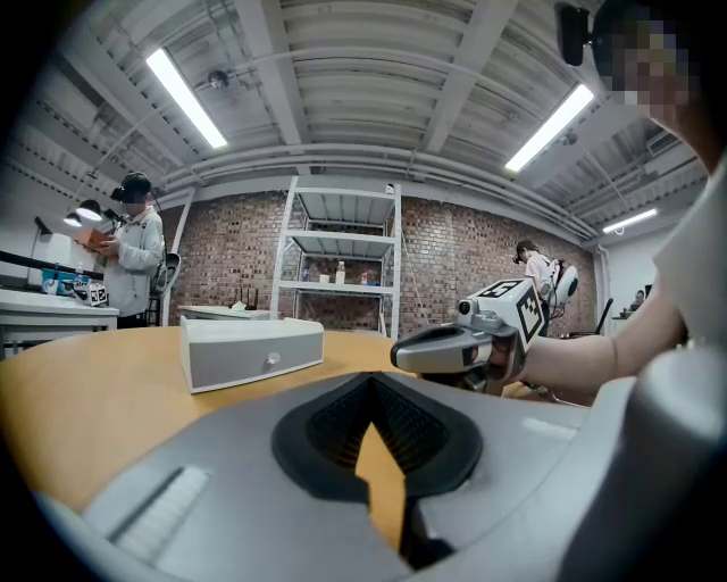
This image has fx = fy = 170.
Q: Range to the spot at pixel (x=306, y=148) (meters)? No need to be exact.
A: 1.60 meters
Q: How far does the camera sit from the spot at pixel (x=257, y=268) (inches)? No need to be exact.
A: 76 inches
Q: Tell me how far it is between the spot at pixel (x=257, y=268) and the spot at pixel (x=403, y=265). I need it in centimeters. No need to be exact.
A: 186 centimeters
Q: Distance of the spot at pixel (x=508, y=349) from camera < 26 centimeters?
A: yep
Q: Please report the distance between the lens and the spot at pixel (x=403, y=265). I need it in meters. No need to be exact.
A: 2.16 meters
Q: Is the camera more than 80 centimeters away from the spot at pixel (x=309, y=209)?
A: yep
